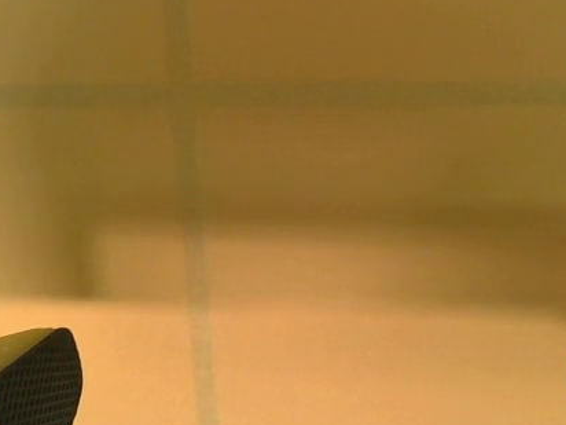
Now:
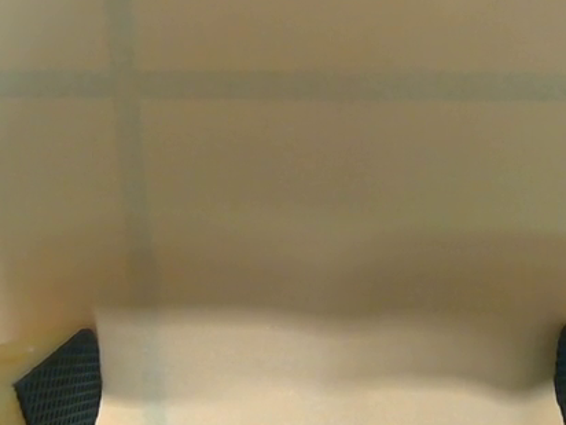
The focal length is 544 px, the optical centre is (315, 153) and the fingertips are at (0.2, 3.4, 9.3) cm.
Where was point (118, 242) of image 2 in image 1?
[175, 237]
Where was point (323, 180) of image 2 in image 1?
[354, 180]
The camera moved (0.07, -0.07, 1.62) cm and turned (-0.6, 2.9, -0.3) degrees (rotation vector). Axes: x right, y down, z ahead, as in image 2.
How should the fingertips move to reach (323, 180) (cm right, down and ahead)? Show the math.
In image 1: (354, 180)
Lens distortion: small
With the camera's turn undone = (354, 180) rotated by (0.6, -2.9, 0.3) degrees = (326, 174)
Parallax in y = 174 - 180 = -6 px, too small to triangulate
Depth by eye ≈ 8.4 cm
Right of the camera = (x - centre x) * depth / focal length = (323 - 315) * 8.4 / 544 = 0.1 cm
Down from the camera = (y - centre y) * depth / focal length = (180 - 153) * 8.4 / 544 = 0.4 cm
From the fingertips = (right, down, depth) - fingertips = (0.1, 0.4, 8.4) - (0.2, 3.4, 9.3) = (-0.1, -3.0, -0.9) cm
Between the fingers? no
